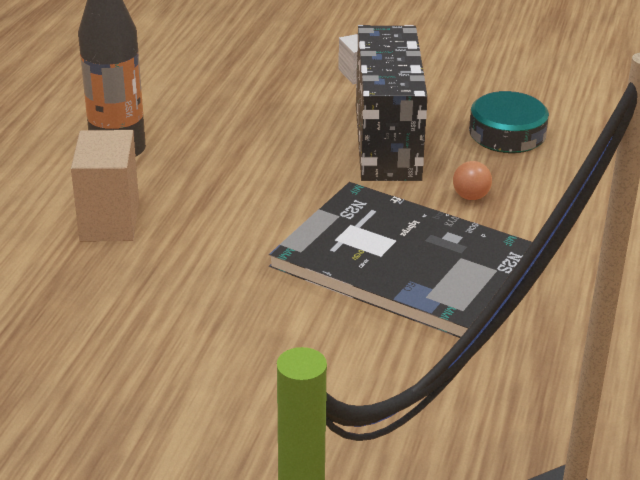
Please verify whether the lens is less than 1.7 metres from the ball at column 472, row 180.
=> yep
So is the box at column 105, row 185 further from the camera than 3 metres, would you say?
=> nope
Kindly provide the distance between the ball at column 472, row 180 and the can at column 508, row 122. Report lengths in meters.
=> around 0.12 metres
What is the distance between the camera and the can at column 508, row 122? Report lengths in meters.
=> around 1.39 metres
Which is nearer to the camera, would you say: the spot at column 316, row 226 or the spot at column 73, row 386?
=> the spot at column 73, row 386
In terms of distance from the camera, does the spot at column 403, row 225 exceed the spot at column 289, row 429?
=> yep
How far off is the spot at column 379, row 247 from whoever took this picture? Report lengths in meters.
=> around 1.23 metres
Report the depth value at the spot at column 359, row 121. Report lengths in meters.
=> around 1.39 metres
